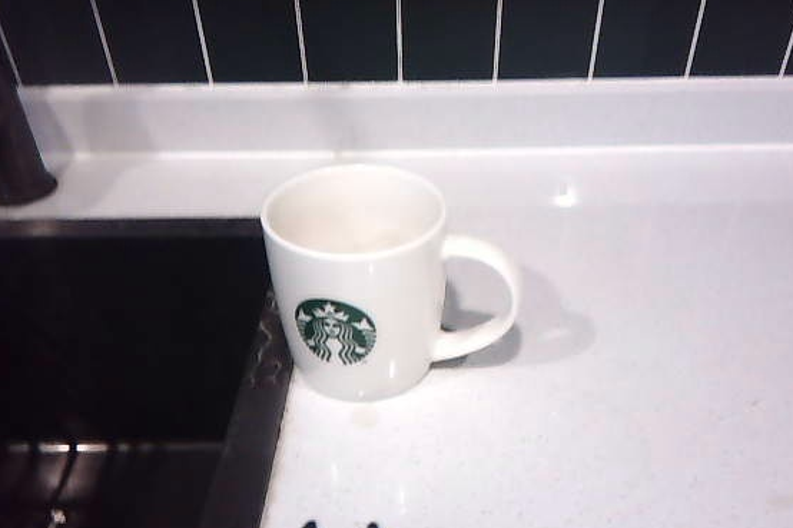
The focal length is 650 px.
Hey, how wide's the white glossy ceramic mug @ (378, 351) in millimeters? Answer in a sentence.
Answer: To fit around the white glossy ceramic mug @ (378, 351), the fingers should spread 104 mm.
From where this photo was taken, how far away is the white handle @ (454, 344) in millimeters? Answer in a sentence.
Answer: The distance from the camera to the white handle @ (454, 344) is 333 mm.
What depth does the camera see the white glossy ceramic mug @ (378, 351) at in millimeters? Answer in a sentence.
Answer: The camera is separated from the white glossy ceramic mug @ (378, 351) by 305 mm.
Distance between the white handle @ (454, 344) and the white glossy ceramic mug @ (378, 351) please
Use millimeters. Answer in a sentence.
Answer: The estimated distance from the white glossy ceramic mug @ (378, 351) to the white handle @ (454, 344) is 47 mm.
